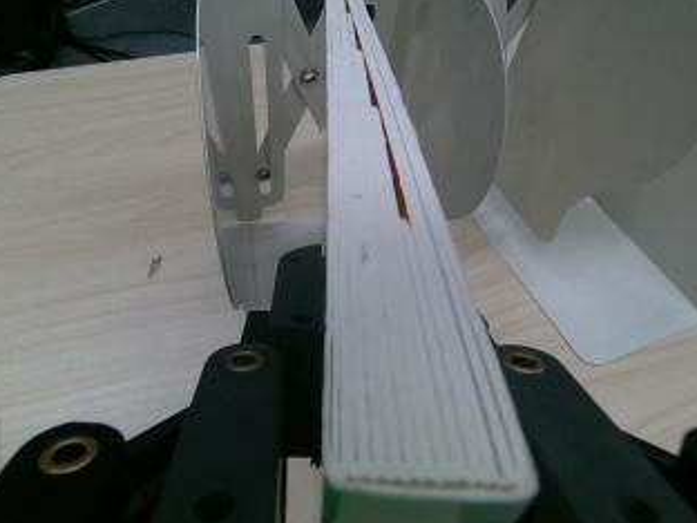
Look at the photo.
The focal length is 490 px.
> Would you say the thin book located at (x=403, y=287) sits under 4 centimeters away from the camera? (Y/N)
N
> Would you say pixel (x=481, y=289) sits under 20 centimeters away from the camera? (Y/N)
N
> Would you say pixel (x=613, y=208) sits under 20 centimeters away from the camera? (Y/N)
N
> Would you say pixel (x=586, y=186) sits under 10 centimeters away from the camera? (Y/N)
N
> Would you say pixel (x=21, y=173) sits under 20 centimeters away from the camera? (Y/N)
N
